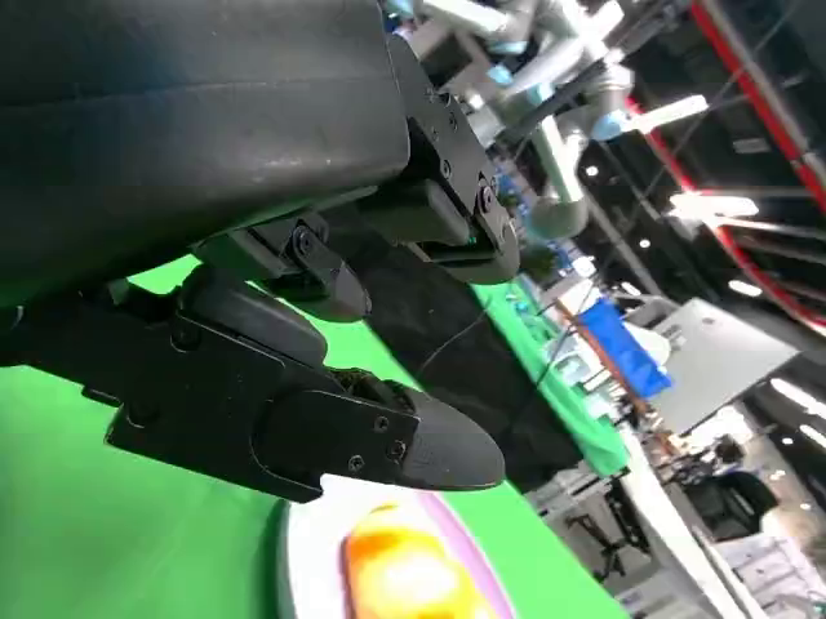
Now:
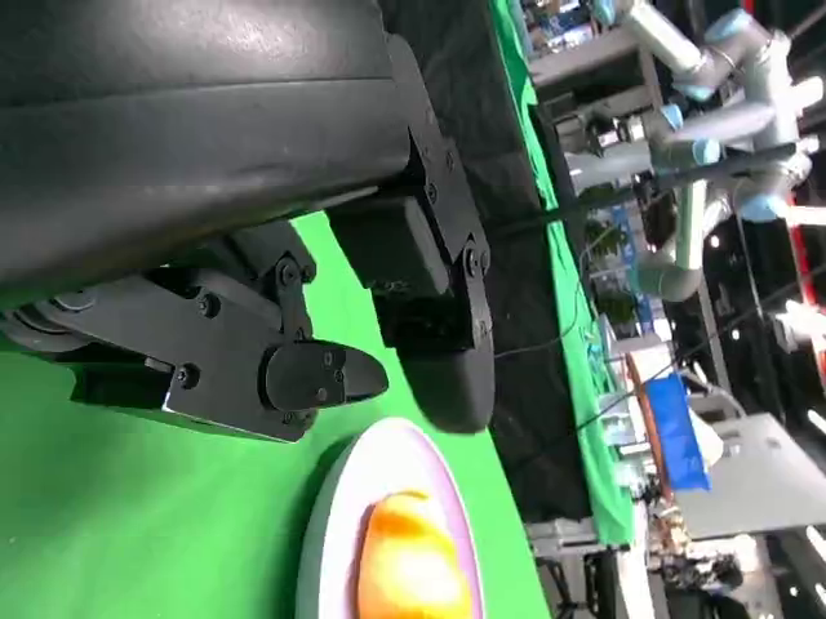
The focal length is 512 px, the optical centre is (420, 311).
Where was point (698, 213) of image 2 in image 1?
[559, 150]
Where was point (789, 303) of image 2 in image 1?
[673, 198]
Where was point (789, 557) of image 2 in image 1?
[768, 413]
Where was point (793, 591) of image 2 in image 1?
[786, 440]
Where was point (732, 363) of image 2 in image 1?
[654, 269]
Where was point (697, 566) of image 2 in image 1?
[702, 458]
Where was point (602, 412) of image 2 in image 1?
[551, 359]
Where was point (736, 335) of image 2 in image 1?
[645, 244]
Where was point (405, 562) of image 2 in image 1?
[392, 576]
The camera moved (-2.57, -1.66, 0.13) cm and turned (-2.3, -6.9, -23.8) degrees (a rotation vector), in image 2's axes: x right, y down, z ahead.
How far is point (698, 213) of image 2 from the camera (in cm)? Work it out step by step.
Same point in image 1: (559, 150)
Lens distortion: small
Without the rotation = (559, 150) rotated by (2.3, 6.9, 23.8) degrees = (690, 207)
Disparity in x = 690 - 698 = -8 px, too small to triangulate
Depth ≈ 150.0 cm
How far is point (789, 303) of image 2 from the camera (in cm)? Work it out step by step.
Same point in image 1: (673, 198)
Lens distortion: small
Without the rotation = (673, 198) rotated by (2.3, 6.9, 23.8) degrees = (787, 302)
Disparity in x = 787 - 789 = -2 px, too small to triangulate
Depth ≈ 527.9 cm
